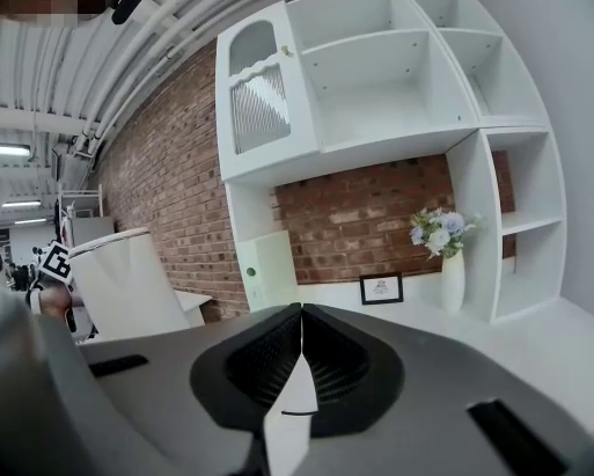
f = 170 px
- If I'm looking through this camera, how far away is the spot at (219, 285)?
- 104.0 cm.
- So how far away from us is the spot at (277, 294) in this picture?
- 56.3 cm.
- Quick one: the spot at (442, 155) nearer the lens than the spot at (196, 130)? Yes or no?
- Yes.
- Between the spot at (204, 250) and the spot at (290, 153), which is at greater depth?
- The spot at (204, 250).
- Find out if the spot at (379, 177) is farther than 140 cm from the camera
Yes or no?
- No.
